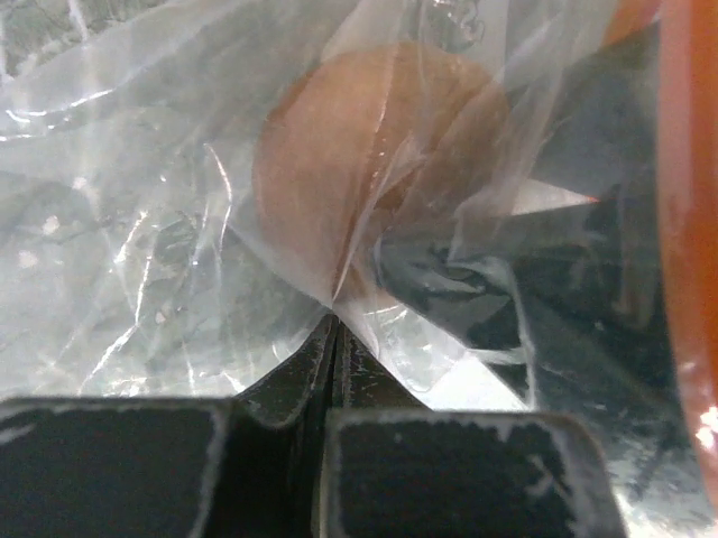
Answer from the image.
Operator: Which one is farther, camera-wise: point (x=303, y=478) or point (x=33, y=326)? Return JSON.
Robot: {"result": "point (x=33, y=326)"}
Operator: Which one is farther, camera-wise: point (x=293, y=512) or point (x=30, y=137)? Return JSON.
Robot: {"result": "point (x=30, y=137)"}
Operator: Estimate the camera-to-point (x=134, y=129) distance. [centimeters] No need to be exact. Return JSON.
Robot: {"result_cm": 11}
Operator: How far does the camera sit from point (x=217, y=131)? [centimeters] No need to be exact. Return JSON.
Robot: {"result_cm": 11}
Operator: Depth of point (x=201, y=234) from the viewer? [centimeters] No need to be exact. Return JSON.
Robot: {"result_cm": 12}
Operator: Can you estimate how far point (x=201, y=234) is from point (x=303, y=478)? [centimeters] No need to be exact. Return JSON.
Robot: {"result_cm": 8}
